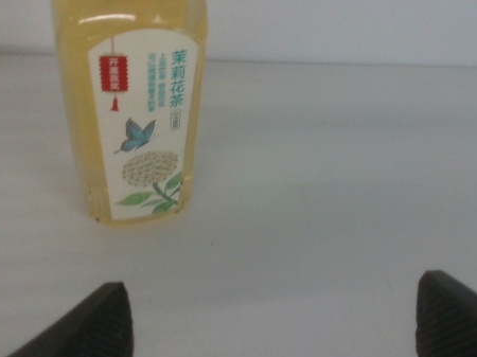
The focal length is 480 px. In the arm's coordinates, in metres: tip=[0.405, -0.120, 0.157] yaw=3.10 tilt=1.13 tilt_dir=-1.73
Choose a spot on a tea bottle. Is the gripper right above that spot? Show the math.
Tea bottle: at (140, 117)
Where the gripper would land: below the picture
Offset right in the picture ≈ -0.050 m
Offset up in the picture ≈ 0.121 m
Picture right, in the arm's axes = (cos(yaw), sin(yaw)) = (cos(3.10), sin(3.10)) = (-0.999, 0.042)
Picture up, in the arm's axes = (-sin(yaw), cos(yaw)) = (-0.042, -0.999)
Move = offset right * picture right + offset up * picture up = -0.050 * (-0.999, 0.042) + 0.121 * (-0.042, -0.999) = (0.045, -0.123) m
Target = tip + move = (0.405, -0.120) + (0.045, -0.123) = (0.450, -0.243) m
Distance to move = sqrt(0.045^2 + (-0.123)^2) = 0.131 m
Lined up (within 0.02 m)? 0.131 >= 0.02, so no
